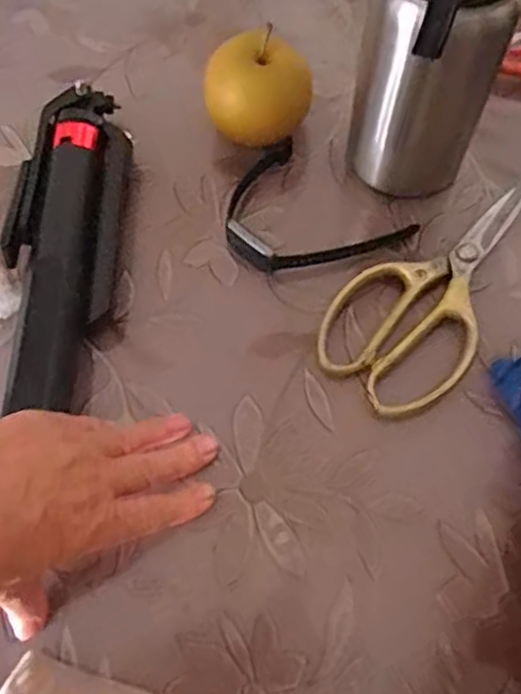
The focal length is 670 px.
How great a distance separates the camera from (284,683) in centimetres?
39.8

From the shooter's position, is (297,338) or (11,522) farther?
(297,338)

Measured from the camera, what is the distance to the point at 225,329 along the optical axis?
46.1 cm

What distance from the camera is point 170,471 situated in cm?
42.1

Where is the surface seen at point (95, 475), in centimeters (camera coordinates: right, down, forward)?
(-8.9, 6.8, 36.9)

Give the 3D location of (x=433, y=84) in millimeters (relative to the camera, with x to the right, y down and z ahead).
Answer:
(106, -161, 398)

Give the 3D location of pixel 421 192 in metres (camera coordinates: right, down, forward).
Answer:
(0.120, -0.115, 0.493)

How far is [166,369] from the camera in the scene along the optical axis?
0.452 m

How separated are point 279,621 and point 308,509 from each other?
6.4 cm

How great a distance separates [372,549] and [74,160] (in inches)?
12.90

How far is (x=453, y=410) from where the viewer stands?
0.434 metres

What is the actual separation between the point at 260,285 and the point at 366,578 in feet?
0.646

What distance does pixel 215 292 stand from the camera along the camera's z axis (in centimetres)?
47.2

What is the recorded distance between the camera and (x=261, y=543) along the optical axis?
42.5 cm

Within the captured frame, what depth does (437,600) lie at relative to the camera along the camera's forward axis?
0.405m

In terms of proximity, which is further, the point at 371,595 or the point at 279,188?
the point at 279,188

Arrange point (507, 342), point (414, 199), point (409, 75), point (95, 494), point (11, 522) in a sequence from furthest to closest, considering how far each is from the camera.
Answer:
point (414, 199) > point (507, 342) > point (409, 75) > point (95, 494) > point (11, 522)

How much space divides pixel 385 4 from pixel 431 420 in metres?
0.254

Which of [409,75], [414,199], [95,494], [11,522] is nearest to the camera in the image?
[11,522]

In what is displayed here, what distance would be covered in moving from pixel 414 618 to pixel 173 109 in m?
0.395

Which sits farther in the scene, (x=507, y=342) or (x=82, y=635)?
(x=507, y=342)

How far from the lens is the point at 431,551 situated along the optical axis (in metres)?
0.415

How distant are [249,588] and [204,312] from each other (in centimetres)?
17.6
